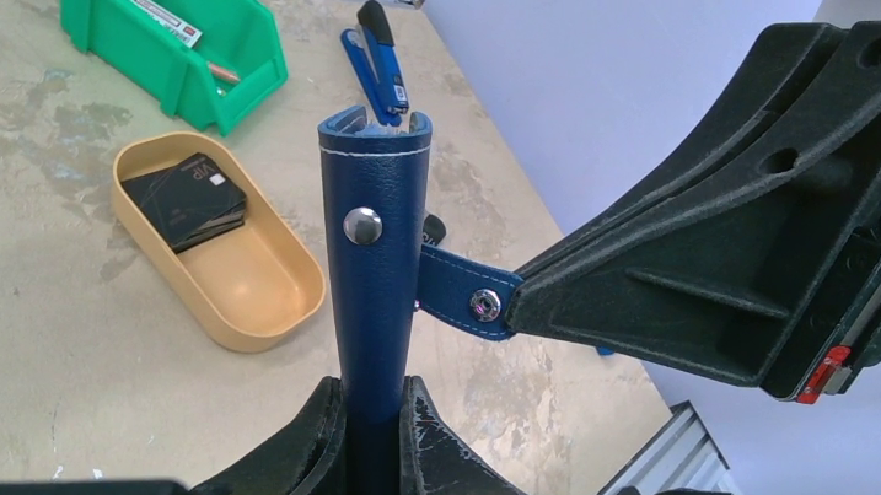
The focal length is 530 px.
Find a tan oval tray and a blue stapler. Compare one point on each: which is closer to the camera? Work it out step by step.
Tan oval tray: at (247, 281), depth: about 44.7 cm
Blue stapler: at (366, 42), depth: about 64.3 cm
Depths: 44.7 < 64.3
Answer: tan oval tray
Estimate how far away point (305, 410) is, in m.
0.112
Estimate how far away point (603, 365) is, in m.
0.669
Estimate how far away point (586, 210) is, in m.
0.736
